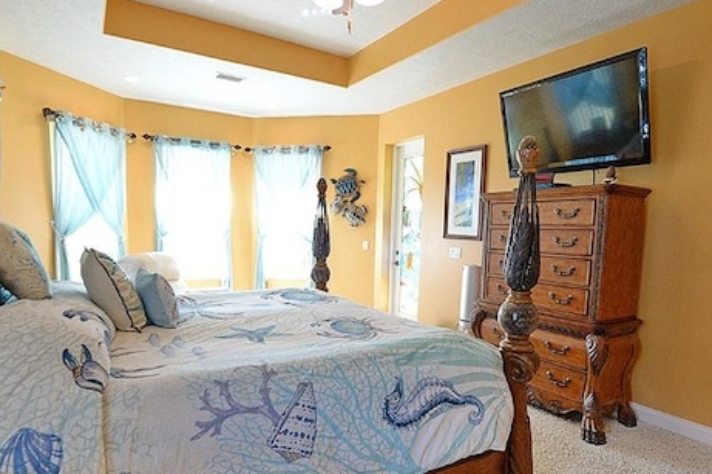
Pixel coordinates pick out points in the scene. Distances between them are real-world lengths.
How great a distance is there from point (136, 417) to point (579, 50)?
3.71 m

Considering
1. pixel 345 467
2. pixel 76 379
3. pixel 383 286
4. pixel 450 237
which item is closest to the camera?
pixel 76 379

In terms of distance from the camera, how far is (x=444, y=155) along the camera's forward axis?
14.9 feet

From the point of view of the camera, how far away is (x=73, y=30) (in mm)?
3350

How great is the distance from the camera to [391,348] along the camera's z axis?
159 cm

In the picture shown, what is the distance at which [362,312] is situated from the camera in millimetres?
2335

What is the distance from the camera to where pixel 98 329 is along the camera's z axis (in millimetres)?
1405

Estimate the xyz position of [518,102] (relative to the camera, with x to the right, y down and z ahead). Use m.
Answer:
(1.29, -1.05, 3.38)

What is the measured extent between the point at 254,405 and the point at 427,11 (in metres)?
3.35

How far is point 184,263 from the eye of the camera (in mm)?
5305

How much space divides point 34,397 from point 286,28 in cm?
365

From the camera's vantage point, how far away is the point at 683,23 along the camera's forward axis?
2.73 meters

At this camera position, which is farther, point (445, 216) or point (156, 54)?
point (445, 216)

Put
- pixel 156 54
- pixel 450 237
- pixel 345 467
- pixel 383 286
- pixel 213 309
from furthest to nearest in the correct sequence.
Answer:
1. pixel 383 286
2. pixel 450 237
3. pixel 156 54
4. pixel 213 309
5. pixel 345 467

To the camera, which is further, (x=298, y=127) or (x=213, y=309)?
(x=298, y=127)

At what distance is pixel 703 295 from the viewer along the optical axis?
254 centimetres

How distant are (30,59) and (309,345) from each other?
161 inches

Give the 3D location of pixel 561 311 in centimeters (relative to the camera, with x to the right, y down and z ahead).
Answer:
(139, 51, 275)

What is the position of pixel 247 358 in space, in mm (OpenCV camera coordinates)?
(-389, 444, 1467)

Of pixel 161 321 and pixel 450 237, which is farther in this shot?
pixel 450 237

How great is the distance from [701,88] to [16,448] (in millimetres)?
3666

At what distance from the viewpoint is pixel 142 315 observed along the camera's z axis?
6.32ft

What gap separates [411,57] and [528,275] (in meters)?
2.59
